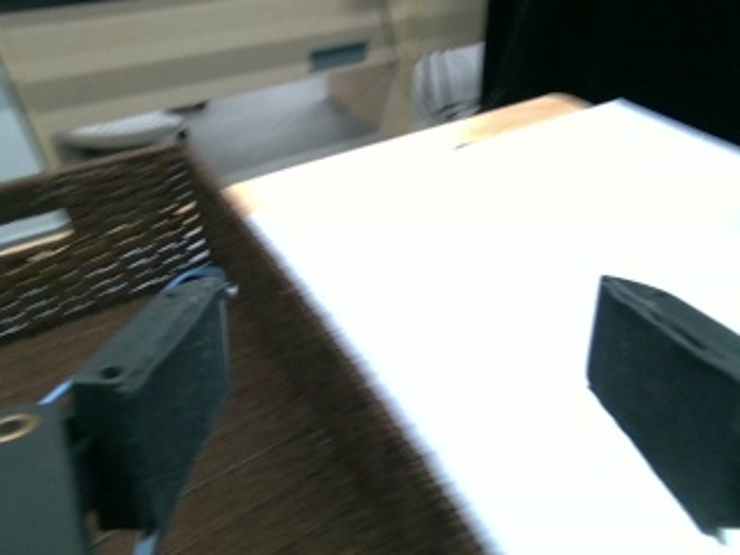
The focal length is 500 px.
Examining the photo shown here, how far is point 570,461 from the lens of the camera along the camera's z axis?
0.304 m

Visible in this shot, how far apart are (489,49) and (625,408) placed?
58.65 inches

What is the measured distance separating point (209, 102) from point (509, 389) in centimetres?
210.1

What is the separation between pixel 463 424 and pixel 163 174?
0.270m

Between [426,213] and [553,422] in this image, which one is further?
[426,213]

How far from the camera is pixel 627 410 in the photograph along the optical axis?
8.9 centimetres

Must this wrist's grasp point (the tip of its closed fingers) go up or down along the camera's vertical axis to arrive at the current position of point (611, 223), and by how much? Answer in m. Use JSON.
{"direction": "up", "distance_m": 0.060}

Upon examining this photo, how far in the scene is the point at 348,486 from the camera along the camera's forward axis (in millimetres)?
279

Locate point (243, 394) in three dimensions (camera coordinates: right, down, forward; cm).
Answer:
(-8.3, 7.6, 32.6)

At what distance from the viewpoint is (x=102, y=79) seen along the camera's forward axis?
1.246 m

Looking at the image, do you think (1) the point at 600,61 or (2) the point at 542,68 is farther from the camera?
(2) the point at 542,68

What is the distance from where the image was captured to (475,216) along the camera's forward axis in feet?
1.627

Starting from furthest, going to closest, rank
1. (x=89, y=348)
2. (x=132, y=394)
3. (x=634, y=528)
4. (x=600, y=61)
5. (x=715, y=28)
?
(x=600, y=61)
(x=715, y=28)
(x=89, y=348)
(x=634, y=528)
(x=132, y=394)

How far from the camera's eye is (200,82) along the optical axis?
137.9cm

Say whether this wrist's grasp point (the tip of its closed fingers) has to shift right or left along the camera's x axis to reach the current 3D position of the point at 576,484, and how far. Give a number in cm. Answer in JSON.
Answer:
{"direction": "right", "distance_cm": 11.3}

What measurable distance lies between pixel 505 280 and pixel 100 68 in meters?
1.241

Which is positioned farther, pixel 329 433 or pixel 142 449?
pixel 329 433

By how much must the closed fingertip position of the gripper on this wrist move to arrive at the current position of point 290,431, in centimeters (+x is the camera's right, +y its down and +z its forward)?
(-5.6, 8.7, 19.3)

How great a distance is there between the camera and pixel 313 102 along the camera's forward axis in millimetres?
2123

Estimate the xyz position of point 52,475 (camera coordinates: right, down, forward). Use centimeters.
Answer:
(-3.5, 2.2, 5.4)

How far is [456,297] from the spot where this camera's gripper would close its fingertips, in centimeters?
30.4

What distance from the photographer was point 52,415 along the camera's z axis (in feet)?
0.207

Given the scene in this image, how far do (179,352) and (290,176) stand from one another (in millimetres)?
527

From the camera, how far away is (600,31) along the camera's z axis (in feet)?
3.757

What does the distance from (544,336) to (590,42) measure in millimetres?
1067

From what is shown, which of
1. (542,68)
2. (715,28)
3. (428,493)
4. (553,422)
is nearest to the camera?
(428,493)

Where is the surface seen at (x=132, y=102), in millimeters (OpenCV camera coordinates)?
(-635, -467, 1320)
